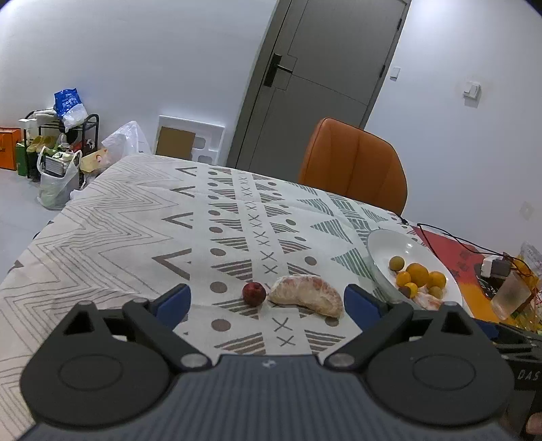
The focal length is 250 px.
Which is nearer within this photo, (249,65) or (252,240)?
(252,240)

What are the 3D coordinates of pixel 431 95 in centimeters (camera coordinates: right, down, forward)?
(91.4, -73.4, 104.8)

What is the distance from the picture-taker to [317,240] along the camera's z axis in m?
0.392

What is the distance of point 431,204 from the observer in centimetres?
105.6

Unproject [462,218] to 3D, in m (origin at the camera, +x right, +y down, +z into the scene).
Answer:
(0.850, -0.036, 0.862)

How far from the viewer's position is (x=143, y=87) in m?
1.329

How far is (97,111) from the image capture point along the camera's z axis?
1.332m

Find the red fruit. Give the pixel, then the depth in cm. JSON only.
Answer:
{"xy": [254, 293], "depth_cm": 24.9}

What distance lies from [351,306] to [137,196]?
0.336m

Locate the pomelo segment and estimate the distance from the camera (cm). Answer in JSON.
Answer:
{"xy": [307, 296], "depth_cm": 27.4}

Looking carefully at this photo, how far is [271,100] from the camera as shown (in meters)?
1.522

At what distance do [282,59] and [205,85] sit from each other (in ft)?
1.719

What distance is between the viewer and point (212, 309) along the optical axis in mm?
235

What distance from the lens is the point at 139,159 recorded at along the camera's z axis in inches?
17.56

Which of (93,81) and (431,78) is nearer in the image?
(431,78)

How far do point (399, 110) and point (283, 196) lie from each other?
4.434ft

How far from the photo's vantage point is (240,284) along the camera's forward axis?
273 millimetres

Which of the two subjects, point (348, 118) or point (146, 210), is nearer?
point (146, 210)

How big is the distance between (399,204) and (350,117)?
3.473 ft
